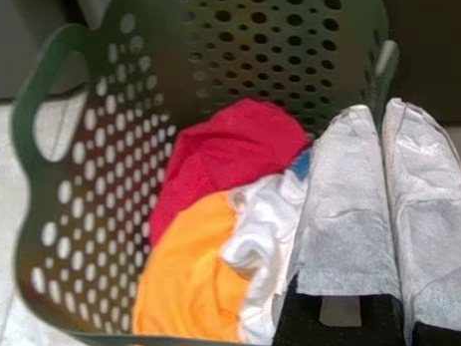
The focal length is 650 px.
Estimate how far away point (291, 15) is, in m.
0.686
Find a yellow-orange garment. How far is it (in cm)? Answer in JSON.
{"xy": [192, 288], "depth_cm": 67.9}
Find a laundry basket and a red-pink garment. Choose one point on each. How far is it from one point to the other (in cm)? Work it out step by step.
Laundry basket: at (219, 34), depth ~ 71.3 cm
Red-pink garment: at (241, 146), depth ~ 76.7 cm
Offset in the image plane ~ 12.4 cm
Depth offset = 76.7 - 71.3 = 5.4 cm
Distance = sqrt(offset in the image plane**2 + depth offset**2) = sqrt(12.4**2 + 5.4**2) = 13.5 cm
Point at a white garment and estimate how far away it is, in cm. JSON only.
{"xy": [268, 200], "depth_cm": 68.9}
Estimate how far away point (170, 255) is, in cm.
69.4
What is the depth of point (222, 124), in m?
0.778
